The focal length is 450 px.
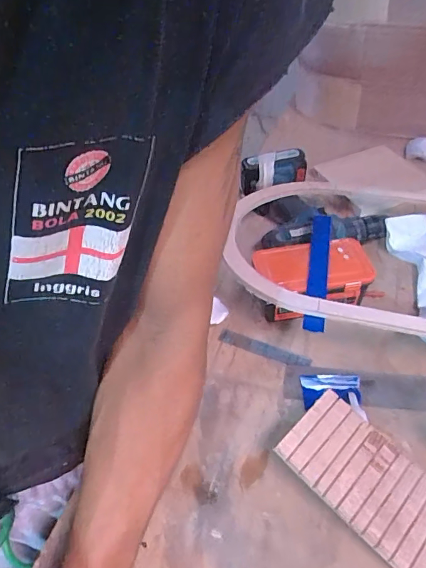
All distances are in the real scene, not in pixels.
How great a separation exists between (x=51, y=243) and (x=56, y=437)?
0.692 feet

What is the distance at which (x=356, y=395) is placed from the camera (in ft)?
1.640

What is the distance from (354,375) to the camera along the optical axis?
20.79 inches

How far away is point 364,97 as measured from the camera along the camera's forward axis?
863 millimetres

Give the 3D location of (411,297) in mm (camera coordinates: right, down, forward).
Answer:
(269, 18, 605)

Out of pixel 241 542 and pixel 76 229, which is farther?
pixel 241 542

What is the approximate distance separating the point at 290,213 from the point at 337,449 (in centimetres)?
39.4

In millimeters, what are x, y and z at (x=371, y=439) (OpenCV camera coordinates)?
(158, 155, 446)

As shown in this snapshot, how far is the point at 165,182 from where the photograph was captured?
0.852 feet

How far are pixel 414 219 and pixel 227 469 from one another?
0.460 metres

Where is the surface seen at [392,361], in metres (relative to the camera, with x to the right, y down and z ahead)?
(0.213, 0.092, 0.530)

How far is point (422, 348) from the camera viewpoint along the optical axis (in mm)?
546

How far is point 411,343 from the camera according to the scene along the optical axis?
0.553 meters

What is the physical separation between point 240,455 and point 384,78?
0.755 metres

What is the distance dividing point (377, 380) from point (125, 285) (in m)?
0.350

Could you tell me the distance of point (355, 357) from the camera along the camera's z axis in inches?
21.49

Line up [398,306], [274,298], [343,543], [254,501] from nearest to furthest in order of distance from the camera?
[343,543] → [254,501] → [274,298] → [398,306]

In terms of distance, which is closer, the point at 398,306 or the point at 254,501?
the point at 254,501

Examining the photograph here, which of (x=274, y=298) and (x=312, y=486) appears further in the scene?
(x=274, y=298)

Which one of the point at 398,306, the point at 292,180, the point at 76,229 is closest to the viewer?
the point at 76,229

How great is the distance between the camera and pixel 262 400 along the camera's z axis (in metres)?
0.513

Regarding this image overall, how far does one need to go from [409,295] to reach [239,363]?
256 mm

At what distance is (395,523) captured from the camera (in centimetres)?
39.8
